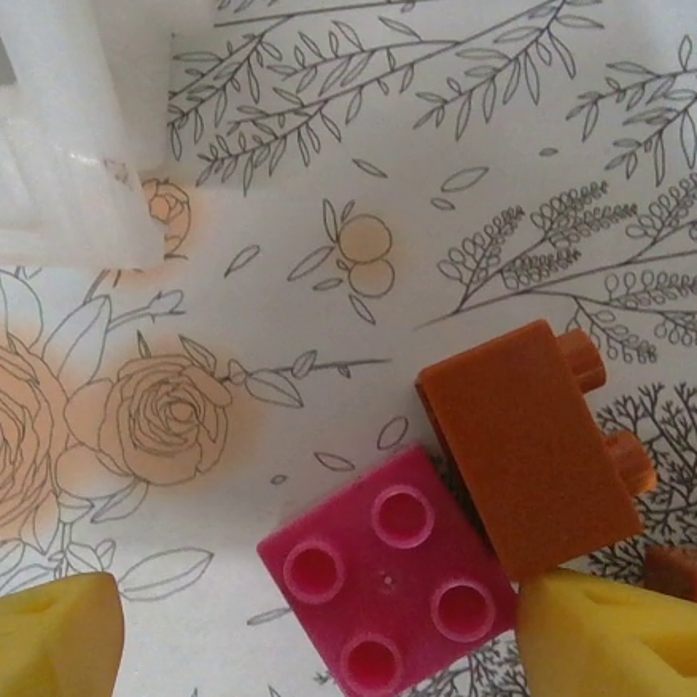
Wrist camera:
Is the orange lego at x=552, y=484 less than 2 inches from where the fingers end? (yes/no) Yes.
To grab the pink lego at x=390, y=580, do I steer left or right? Right.
